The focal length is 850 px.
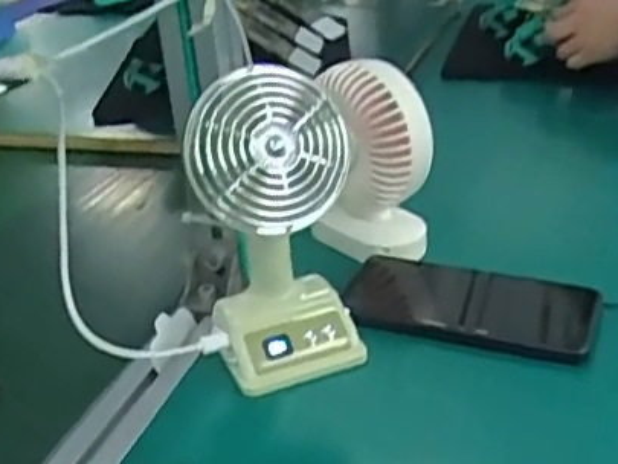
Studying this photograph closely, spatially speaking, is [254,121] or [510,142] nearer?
[254,121]

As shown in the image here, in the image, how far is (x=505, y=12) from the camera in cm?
117.3

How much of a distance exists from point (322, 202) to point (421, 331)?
12.5cm

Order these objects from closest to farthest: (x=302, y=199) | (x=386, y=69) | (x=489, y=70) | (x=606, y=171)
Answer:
(x=302, y=199)
(x=386, y=69)
(x=606, y=171)
(x=489, y=70)

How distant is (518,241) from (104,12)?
0.901 metres

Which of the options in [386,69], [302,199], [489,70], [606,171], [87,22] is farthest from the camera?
[87,22]

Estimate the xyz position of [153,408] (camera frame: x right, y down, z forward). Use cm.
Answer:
(-10.2, 11.6, 55.7)

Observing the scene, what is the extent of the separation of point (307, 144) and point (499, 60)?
67.2cm

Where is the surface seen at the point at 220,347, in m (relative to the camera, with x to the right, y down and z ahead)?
(-0.055, 0.071, 0.524)

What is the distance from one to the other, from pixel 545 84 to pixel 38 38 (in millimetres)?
1049

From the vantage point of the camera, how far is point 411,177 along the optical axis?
61.0 cm

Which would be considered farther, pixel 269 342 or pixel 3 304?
pixel 3 304

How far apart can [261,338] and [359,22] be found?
1.724 m

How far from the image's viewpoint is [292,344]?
521mm

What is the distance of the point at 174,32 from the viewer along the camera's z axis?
54.8 cm

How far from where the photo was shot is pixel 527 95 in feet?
3.458

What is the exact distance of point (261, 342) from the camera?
51.8 cm

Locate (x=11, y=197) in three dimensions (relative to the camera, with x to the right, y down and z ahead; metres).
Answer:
(-0.351, -0.040, 0.994)

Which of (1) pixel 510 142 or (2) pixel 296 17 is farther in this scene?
(2) pixel 296 17

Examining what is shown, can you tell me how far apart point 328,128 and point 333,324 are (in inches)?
5.11

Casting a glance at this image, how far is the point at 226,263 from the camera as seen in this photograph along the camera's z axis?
61.0cm

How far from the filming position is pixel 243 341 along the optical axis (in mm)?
516

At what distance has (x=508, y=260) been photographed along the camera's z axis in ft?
3.826
